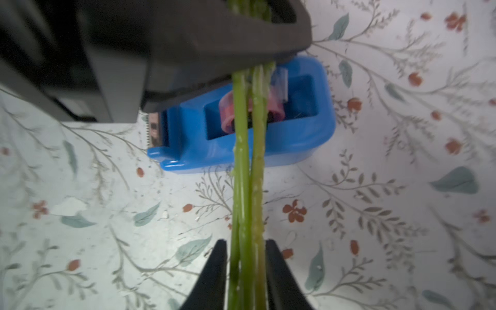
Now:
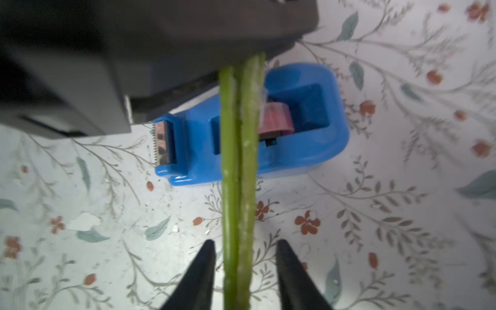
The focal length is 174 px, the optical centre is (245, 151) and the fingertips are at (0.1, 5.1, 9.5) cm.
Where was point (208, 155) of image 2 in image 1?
[201, 140]
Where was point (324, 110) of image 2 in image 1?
[313, 100]
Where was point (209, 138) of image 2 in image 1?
[203, 123]
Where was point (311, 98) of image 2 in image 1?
[302, 89]
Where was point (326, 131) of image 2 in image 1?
[315, 120]
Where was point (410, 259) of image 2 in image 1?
[388, 246]
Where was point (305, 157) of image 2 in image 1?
[294, 143]
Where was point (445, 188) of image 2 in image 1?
[421, 181]
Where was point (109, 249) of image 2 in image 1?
[95, 234]
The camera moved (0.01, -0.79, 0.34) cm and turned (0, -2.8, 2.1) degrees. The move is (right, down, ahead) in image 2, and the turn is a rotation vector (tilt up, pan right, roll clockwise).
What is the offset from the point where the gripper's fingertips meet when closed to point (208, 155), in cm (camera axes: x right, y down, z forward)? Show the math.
In image 1: (201, 140)
Lens distortion: small
With the camera's turn undone = (201, 140) rotated by (0, 2.8, -2.1) degrees = (210, 142)
Shift in y = 142 - 155 = -13 px
Pixels from centre = 142 - 151 = -9 px
Depth = (focal length × move down - pixels from centre × move ahead) / shift = (174 × (-0.79) - (-9) × 0.34) / (-13) = (-137.46 - (-3.06)) / (-13) = -134.4 / (-13) = 10.3 cm
Right of the camera = (x - centre x) × depth / focal length = (208 - 245) × 10.3 / 174 = -2.2 cm
Down from the camera = (y - centre y) × depth / focal length = (155 - 151) × 10.3 / 174 = 0.2 cm
Offset = (right, down, depth) - fingertips = (-2.2, 0.2, 10.3) - (0.1, 5.1, 9.5) = (-2.3, -4.9, 0.8) cm
Between the fingers? no
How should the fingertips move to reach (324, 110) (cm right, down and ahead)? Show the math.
In image 1: (313, 100)
Lens distortion: small
With the camera's turn undone = (313, 100) rotated by (0, 2.8, -2.1) degrees = (321, 96)
Shift in y = 96 - 110 = -14 px
Pixels from centre = 96 - 151 = -55 px
Depth = (focal length × move down - pixels from centre × move ahead) / shift = (174 × (-0.79) - (-55) × 0.34) / (-14) = (-137.46 - (-18.7)) / (-14) = -118.76 / (-14) = 8.5 cm
Right of the camera = (x - centre x) × depth / focal length = (324 - 245) × 8.5 / 174 = 3.9 cm
Down from the camera = (y - centre y) × depth / focal length = (110 - 151) × 8.5 / 174 = -2.0 cm
Offset = (right, down, depth) - fingertips = (3.9, -2.0, 8.5) - (0.1, 5.1, 9.5) = (3.8, -7.1, -1.0) cm
Between the fingers? no
